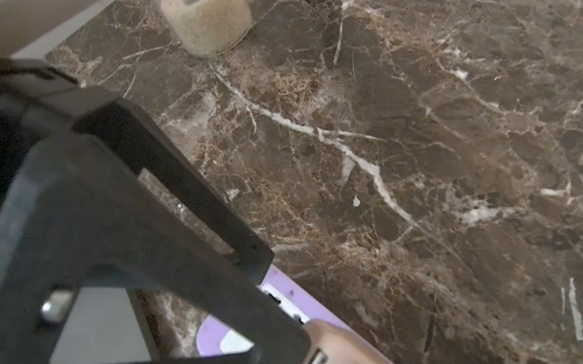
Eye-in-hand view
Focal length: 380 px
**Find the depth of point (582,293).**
Maybe 6.1 in.

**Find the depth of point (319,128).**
Maybe 10.2 in.

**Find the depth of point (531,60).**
Maybe 8.8 in.

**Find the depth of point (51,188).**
Maybe 2.7 in.

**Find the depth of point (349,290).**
Maybe 7.8 in.

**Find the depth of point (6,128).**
Maybe 3.7 in.

